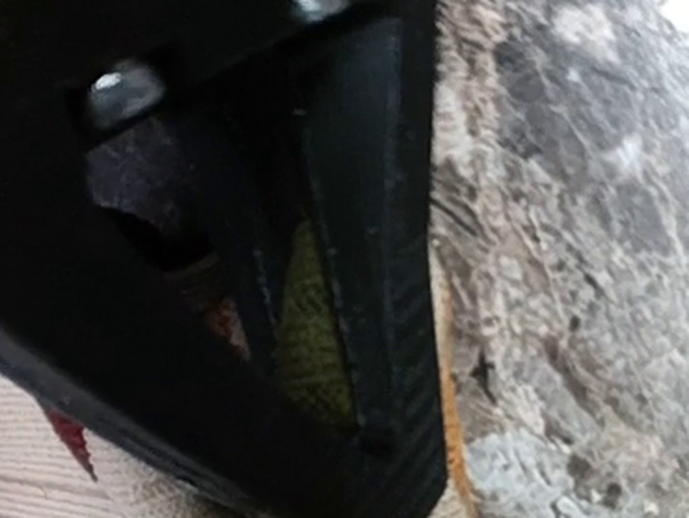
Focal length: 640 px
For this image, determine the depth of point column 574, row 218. Roughly 9.0 cm.
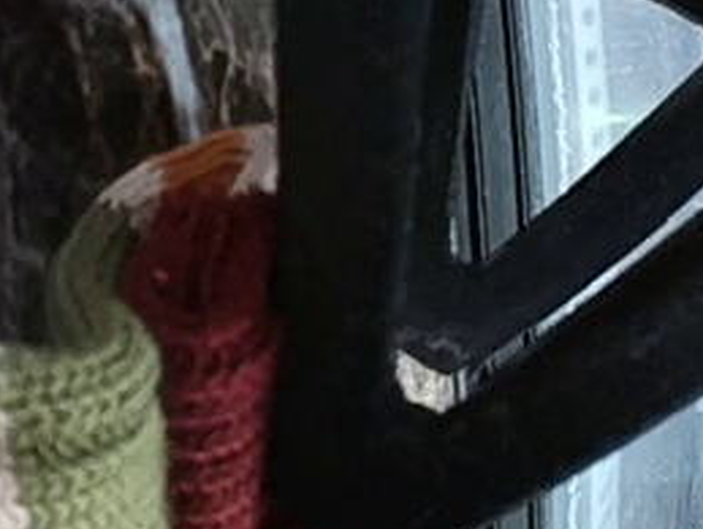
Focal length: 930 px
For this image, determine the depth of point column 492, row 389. Roughly 7.3 cm.
